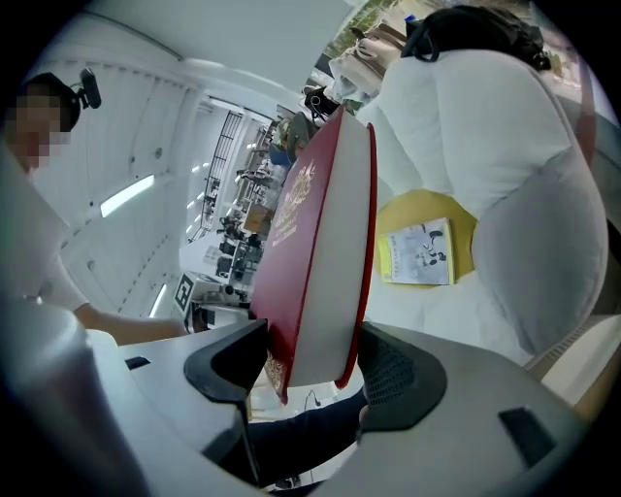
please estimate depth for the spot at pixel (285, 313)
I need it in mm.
84
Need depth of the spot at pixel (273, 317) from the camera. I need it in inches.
3.8
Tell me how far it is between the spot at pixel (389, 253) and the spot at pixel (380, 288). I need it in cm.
14.1
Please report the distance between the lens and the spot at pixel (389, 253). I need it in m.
0.501
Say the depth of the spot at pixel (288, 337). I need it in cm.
7.4
